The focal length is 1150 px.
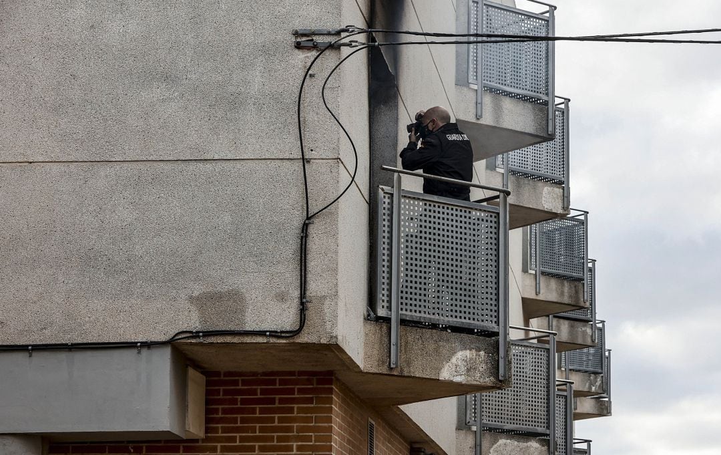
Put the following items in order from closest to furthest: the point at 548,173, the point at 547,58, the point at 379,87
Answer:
the point at 379,87
the point at 547,58
the point at 548,173

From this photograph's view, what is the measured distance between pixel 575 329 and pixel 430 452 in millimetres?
13569

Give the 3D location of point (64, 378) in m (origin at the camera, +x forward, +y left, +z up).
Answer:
(9.01, 2.33, -1.19)

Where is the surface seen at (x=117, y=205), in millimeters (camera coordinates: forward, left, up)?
(9289, 1968, 179)

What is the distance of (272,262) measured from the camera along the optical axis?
898cm

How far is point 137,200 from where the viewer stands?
365 inches

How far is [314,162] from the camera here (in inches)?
361

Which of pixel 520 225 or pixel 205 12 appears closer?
pixel 205 12

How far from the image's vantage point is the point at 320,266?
29.3 ft

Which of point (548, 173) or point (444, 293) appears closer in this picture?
point (444, 293)

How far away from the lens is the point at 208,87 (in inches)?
372

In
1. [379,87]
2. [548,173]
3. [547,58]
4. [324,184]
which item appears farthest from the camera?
[548,173]

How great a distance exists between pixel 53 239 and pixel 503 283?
13.2 feet

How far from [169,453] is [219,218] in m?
2.06

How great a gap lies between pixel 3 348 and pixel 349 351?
2.75 meters

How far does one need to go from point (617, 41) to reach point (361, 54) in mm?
2213

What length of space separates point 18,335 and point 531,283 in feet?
55.8

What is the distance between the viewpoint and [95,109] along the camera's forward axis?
31.2ft

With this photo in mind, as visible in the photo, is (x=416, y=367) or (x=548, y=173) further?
(x=548, y=173)

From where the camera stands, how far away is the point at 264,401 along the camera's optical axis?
31.6 feet

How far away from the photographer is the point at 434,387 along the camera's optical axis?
10633mm

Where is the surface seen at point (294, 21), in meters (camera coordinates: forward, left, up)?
(9.49, 0.55, 1.71)

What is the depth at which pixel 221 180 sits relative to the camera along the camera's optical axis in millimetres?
9219
